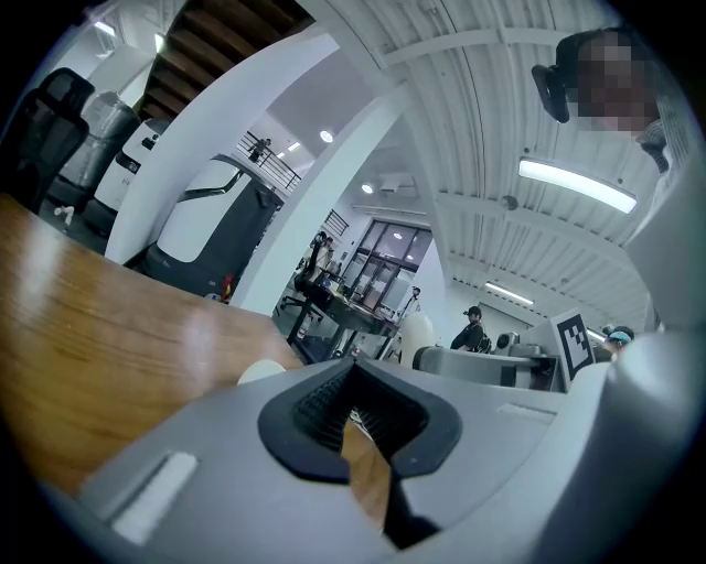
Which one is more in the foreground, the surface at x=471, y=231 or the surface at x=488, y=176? The surface at x=488, y=176
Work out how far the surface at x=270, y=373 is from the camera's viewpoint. 0.20 m
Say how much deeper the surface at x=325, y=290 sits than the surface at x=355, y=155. 0.31 m
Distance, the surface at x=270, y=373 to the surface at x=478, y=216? 3.03 m
